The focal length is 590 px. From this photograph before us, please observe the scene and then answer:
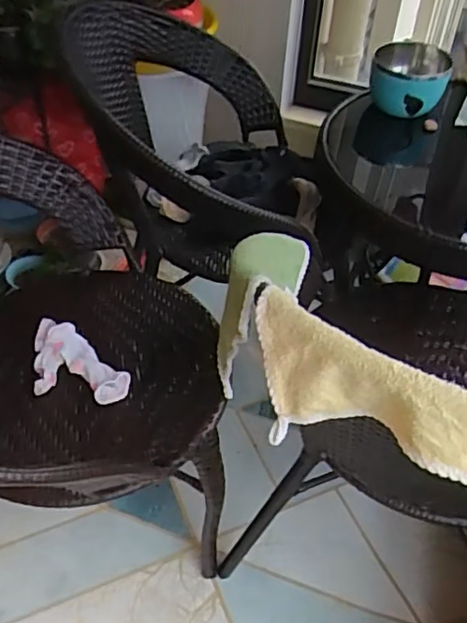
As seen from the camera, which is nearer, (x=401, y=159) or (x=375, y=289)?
(x=375, y=289)

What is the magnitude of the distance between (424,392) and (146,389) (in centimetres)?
50.3

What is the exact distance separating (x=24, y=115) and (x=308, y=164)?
2.346 ft

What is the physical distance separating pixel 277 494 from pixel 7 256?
36.22 inches

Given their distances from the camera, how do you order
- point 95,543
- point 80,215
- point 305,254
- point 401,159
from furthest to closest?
point 401,159 > point 95,543 > point 80,215 > point 305,254

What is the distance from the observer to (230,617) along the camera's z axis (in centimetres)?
104.9

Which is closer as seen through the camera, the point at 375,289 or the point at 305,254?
the point at 305,254

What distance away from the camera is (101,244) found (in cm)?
106.2

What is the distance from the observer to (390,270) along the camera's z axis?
1357 mm

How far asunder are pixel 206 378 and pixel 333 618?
52.6 cm

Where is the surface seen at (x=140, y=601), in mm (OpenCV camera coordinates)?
(-170, 531, 1053)

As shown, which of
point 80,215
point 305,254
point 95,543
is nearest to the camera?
point 305,254

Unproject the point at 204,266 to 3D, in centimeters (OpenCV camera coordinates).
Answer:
(-5.5, -8.4, 112.4)

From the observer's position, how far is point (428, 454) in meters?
0.501

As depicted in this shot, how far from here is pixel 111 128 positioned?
87.5 centimetres

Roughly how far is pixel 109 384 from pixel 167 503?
0.439 metres

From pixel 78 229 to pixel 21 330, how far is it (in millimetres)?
205

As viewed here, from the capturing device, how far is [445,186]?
1.622m

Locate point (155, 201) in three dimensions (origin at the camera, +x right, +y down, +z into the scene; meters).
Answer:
(-0.159, -0.223, 1.226)

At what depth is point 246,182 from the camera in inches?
49.55

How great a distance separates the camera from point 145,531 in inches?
45.22

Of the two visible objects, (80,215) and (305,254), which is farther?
(80,215)

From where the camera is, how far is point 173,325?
3.350ft
